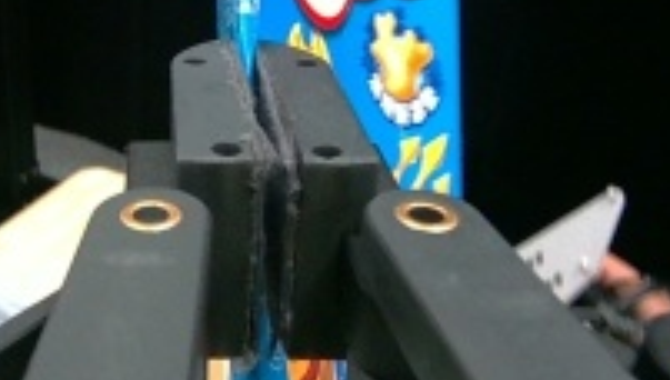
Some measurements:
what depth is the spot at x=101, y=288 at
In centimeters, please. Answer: approx. 6.4 centimeters
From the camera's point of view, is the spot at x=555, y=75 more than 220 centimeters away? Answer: no
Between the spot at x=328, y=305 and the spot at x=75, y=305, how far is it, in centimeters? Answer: approx. 3.7 centimeters
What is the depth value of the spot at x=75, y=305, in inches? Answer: approx. 2.4 inches
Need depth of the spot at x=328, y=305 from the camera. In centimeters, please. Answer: approx. 9.2 centimeters
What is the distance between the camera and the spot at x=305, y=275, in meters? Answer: approx. 0.090 meters
